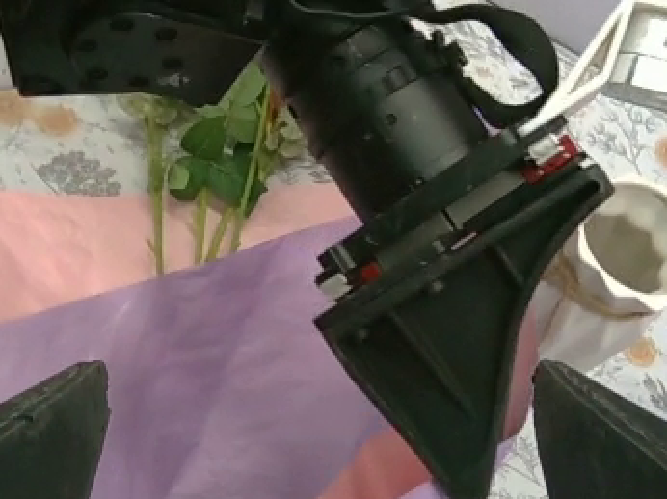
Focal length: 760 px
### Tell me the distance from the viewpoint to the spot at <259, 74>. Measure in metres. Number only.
0.608

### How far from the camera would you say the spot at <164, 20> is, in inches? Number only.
8.6

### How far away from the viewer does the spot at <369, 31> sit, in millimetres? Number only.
254

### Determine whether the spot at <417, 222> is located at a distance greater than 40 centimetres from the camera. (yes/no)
no

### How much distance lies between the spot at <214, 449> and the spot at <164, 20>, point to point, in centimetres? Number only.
35.0

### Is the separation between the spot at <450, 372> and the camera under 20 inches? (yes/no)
yes

